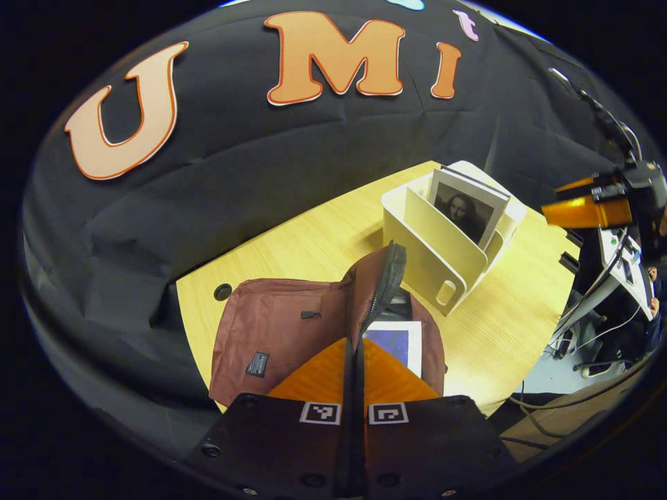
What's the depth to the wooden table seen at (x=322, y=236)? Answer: around 0.619 m
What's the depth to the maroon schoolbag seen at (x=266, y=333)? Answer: around 0.362 m
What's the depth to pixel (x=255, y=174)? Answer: around 0.469 m
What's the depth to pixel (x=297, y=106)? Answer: around 0.374 m
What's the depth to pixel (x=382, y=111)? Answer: around 0.496 m
